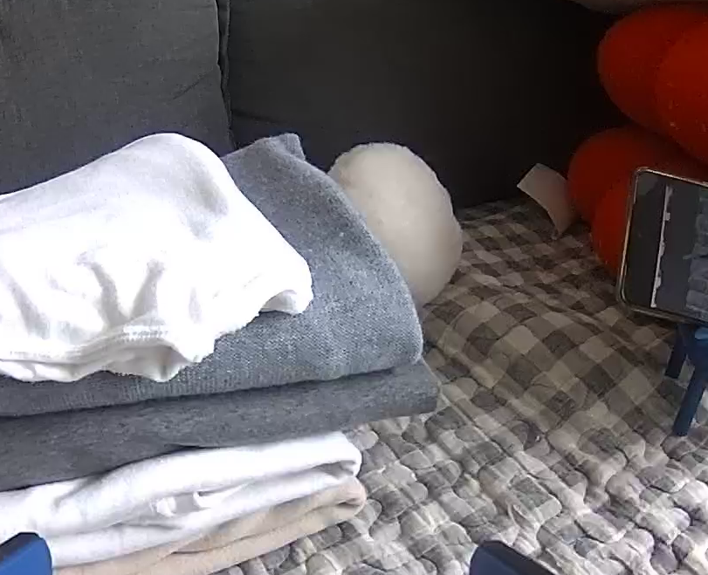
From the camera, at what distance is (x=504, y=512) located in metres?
0.297

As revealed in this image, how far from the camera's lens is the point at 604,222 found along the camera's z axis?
0.465 metres

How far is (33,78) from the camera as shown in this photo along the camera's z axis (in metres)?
0.398

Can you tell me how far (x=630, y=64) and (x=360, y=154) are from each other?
0.230 meters

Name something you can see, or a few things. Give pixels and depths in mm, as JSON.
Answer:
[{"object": "checked quilt", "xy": [561, 506], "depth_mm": 298}]

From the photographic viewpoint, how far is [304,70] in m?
0.526

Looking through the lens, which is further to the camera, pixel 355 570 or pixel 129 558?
pixel 355 570

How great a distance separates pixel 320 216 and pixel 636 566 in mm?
214

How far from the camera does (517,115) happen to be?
57.4 centimetres

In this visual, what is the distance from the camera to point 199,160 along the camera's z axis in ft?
0.960

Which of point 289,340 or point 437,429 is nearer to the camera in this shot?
point 289,340

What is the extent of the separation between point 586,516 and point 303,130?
371 mm

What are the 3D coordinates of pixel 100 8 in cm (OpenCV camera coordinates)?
(-17.5, -21.2, 42.1)

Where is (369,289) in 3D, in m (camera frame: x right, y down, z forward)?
(0.006, 0.001, 0.252)

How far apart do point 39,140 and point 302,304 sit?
273mm

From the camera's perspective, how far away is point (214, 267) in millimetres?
222

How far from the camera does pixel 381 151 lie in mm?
417

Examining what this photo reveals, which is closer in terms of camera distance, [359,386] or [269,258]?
[269,258]
